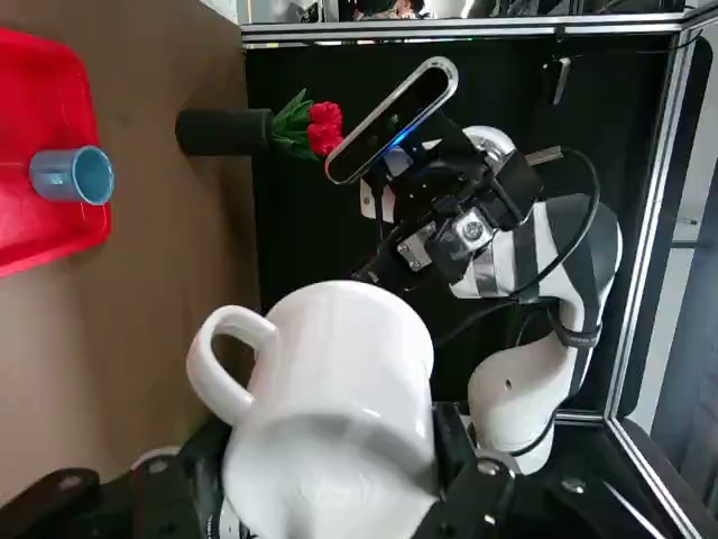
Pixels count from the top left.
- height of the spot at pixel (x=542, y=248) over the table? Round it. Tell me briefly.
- Measured up from the table, the spot at pixel (x=542, y=248) is at 62 cm.
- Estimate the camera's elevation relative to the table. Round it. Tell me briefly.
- The camera is 48 cm above the table.
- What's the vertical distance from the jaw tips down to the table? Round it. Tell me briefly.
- To bring its tips level with the table, the hand must descend 46 cm.
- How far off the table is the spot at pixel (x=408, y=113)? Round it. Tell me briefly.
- Measured up from the table, the spot at pixel (x=408, y=113) is at 48 cm.
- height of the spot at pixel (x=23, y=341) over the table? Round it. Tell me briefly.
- The spot at pixel (x=23, y=341) is 0 cm above the table.
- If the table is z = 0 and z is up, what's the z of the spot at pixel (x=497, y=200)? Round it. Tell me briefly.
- Measured up from the table, the spot at pixel (x=497, y=200) is at 55 cm.
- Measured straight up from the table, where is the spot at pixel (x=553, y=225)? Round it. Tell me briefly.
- Relative to the table, the height of the spot at pixel (x=553, y=225) is 63 cm.
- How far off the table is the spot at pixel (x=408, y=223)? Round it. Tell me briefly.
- Measured up from the table, the spot at pixel (x=408, y=223) is at 48 cm.
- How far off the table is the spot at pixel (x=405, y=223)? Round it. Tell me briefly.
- Relative to the table, the height of the spot at pixel (x=405, y=223) is 48 cm.
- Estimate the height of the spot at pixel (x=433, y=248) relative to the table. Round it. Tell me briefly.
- Measured up from the table, the spot at pixel (x=433, y=248) is at 50 cm.
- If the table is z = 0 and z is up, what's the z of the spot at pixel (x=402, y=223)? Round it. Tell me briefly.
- Measured up from the table, the spot at pixel (x=402, y=223) is at 48 cm.
